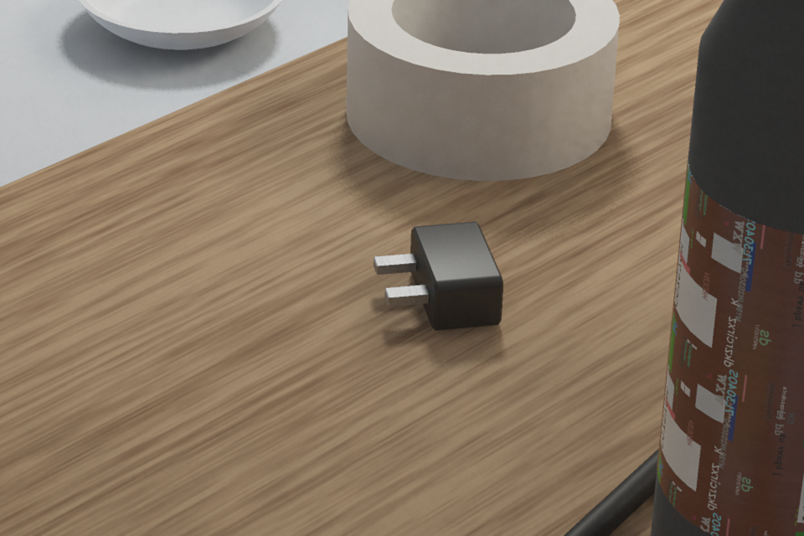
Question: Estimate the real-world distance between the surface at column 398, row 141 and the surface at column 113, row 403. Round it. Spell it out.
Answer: eight inches

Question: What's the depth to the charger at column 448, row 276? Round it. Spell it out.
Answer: thirty-five inches

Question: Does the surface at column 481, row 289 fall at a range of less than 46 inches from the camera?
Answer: yes

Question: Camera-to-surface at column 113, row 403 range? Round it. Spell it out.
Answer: thirty-four inches

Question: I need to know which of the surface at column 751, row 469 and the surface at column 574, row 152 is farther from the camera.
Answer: the surface at column 574, row 152

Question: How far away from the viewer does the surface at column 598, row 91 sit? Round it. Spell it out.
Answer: forty inches

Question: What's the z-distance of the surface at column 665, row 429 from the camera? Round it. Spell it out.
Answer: thirty inches

